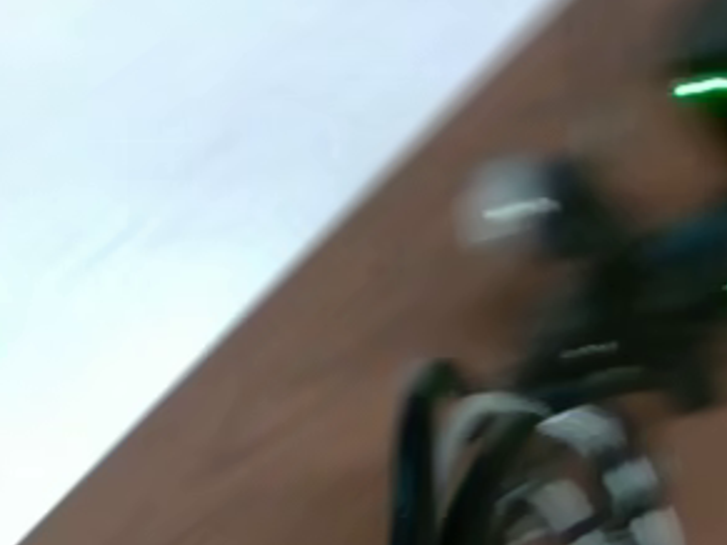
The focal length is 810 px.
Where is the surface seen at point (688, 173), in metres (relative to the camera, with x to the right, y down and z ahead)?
(0.261, -0.079, 0.641)

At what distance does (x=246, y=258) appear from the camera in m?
0.719

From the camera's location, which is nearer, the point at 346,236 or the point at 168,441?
the point at 168,441

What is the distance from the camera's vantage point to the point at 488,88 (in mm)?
821

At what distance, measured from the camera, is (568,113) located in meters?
0.749

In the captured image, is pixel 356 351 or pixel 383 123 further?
pixel 383 123

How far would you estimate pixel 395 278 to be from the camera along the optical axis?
70.1 cm

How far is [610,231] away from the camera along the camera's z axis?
13.11 inches

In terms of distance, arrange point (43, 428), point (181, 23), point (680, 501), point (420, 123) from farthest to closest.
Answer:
point (420, 123)
point (43, 428)
point (181, 23)
point (680, 501)

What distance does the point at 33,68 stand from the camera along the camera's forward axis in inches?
22.14

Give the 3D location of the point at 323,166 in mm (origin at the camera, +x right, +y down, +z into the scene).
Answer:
(-34, -94, 739)

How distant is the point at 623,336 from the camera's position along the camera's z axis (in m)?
0.345

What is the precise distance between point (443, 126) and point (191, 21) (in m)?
0.285

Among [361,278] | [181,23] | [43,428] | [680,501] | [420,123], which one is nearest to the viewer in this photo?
[680,501]

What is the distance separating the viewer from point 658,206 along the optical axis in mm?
633

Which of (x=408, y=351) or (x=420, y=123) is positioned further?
(x=420, y=123)

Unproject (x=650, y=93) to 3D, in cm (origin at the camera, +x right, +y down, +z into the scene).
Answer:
(25.7, -15.9, 72.1)

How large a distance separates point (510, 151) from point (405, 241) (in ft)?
0.427

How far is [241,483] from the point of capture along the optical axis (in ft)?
2.050

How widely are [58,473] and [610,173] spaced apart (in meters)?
0.524

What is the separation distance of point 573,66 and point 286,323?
1.222 feet

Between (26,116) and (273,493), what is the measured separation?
31.7cm

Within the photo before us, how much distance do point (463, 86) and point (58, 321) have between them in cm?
43.5
